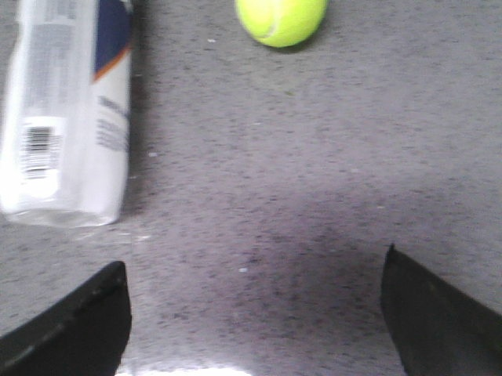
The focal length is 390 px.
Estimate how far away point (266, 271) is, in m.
0.26
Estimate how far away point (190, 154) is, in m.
0.29
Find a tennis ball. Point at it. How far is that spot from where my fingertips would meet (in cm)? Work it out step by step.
Where the fingertips would meet: pixel (258, 284), depth ≈ 11.7 cm
Tennis ball: pixel (276, 23), depth ≈ 27.9 cm
Forward = object depth - fingertip depth = 27.9 - 11.7 = 16.2 cm
Right of the fingertips ≈ 1.7 cm
Down from the fingertips ≈ -14.4 cm
Straight-line distance = √(forward² + right² + down²) = √(16.2² + 1.7² + (-14.4)²) = 21.7 cm
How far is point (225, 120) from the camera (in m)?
0.30
